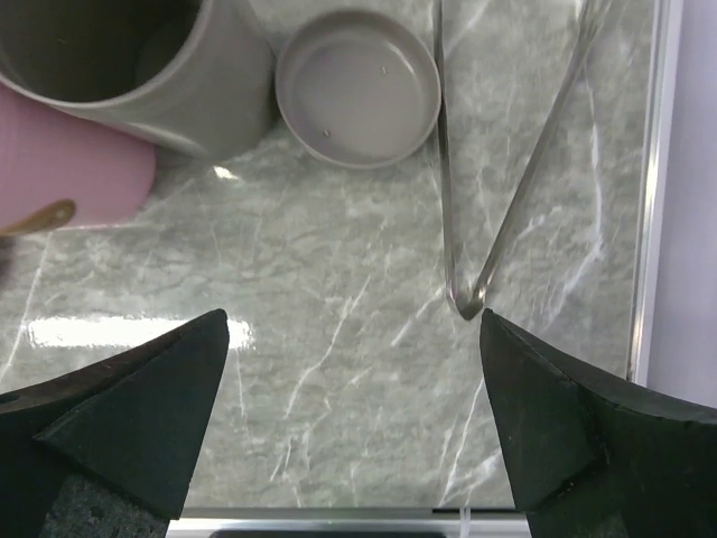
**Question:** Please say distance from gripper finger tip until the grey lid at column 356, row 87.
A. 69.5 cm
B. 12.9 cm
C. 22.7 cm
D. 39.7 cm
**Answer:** C.

